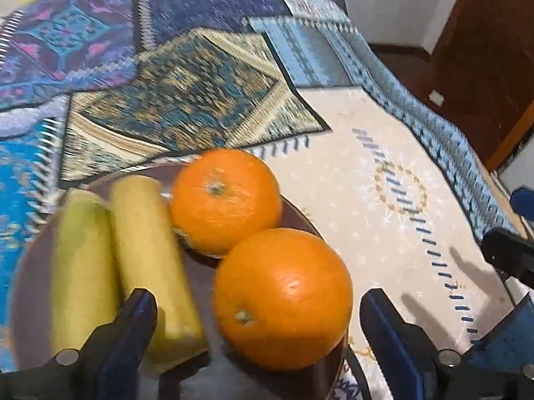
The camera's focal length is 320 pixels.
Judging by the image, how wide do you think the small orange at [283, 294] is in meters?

around 0.062 m

